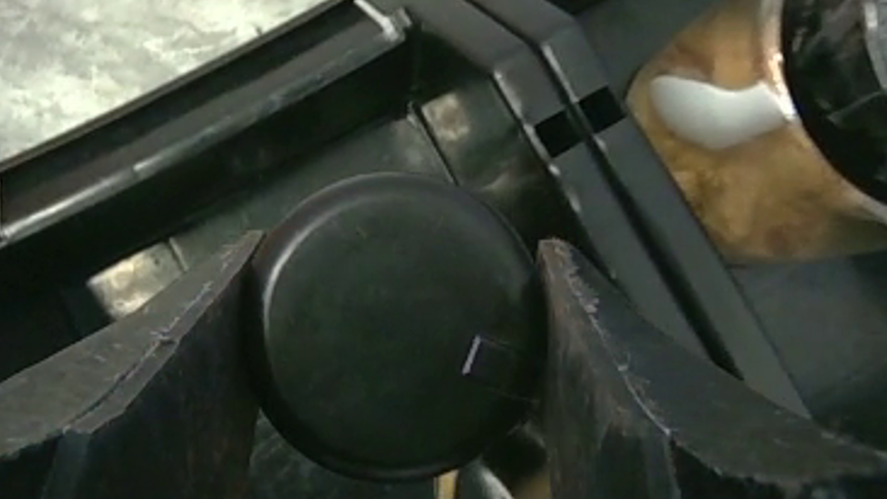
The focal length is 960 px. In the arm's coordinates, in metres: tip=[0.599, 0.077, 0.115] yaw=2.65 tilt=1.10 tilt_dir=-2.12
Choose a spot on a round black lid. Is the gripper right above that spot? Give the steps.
Round black lid: at (396, 342)
Spot straight below the gripper: (398, 260)
Offset right in the image ~ -0.001 m
Offset up in the image ~ -0.012 m
Image right, in the arm's axes = (cos(yaw), sin(yaw)) = (cos(2.65), sin(2.65)) = (-0.882, 0.472)
Image up, in the arm's axes = (-sin(yaw), cos(yaw)) = (-0.472, -0.882)
Move = offset right * image right + offset up * image up = -0.001 * (-0.882, 0.472) + (-0.012) * (-0.472, -0.882) = (0.007, 0.010) m
Target = tip + move = (0.599, 0.077) + (0.007, 0.010) = (0.606, 0.087) m
Length of the move = sqrt(0.007**2 + 0.010**2) = 0.012 m
Lined up (within 0.02 m)? 0.012 < 0.02, so yes
